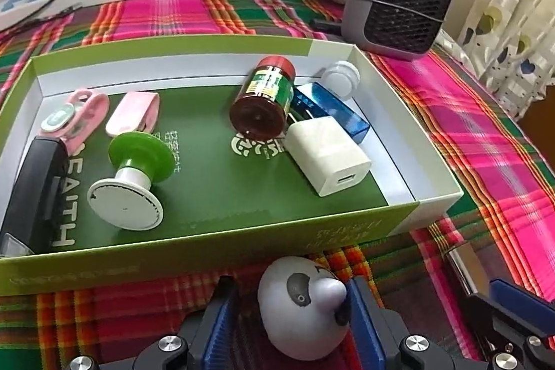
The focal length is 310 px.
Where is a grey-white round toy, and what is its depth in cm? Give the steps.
Location: (301, 299)
Edges: (261, 313), (345, 302)
Apparent size = √((345 − 261)² + (313 − 302)²) = 85 px
Real size ≈ 3.1 cm
Distance from the camera = focal length × real size / apparent size = 310 × 3.1 / 85 = 11.3 cm
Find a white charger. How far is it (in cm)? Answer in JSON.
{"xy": [329, 159], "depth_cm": 15.5}
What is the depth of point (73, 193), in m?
0.128
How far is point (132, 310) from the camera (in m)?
0.110
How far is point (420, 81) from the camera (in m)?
0.287
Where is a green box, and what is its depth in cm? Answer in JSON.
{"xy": [248, 206], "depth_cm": 15.1}
